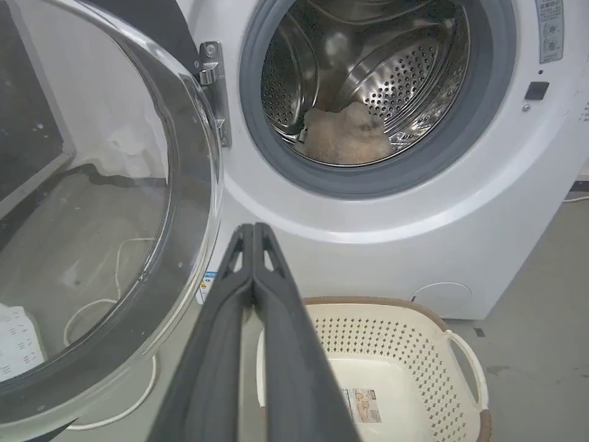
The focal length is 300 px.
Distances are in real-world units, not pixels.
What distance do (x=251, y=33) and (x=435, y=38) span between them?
478 millimetres

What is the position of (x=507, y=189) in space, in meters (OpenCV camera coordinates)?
(0.307, -0.045, 0.461)

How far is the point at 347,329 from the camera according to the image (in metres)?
0.579

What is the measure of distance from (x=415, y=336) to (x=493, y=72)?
1.388 feet

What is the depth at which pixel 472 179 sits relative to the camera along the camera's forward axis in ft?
1.552

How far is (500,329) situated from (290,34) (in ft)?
2.604

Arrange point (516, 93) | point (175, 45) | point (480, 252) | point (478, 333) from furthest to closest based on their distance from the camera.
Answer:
point (478, 333), point (480, 252), point (516, 93), point (175, 45)

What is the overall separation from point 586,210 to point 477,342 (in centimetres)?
70.3

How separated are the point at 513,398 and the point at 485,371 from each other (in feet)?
0.183

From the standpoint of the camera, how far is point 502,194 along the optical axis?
46.6 centimetres

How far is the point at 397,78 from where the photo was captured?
721 mm

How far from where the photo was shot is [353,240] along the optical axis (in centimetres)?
53.4

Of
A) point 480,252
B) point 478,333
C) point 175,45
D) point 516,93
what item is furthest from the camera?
point 478,333

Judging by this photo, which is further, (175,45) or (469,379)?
(469,379)

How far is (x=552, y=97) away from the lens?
0.398 m

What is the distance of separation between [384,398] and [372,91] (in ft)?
2.167

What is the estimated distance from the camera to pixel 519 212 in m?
0.487

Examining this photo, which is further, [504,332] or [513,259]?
[504,332]

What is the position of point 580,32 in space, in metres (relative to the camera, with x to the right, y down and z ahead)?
(0.324, -0.214, 0.347)

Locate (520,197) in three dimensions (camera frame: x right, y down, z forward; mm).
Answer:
(331, -35, 469)

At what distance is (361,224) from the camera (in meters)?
0.527

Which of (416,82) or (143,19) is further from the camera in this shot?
(416,82)

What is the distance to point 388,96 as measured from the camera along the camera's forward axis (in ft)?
2.432
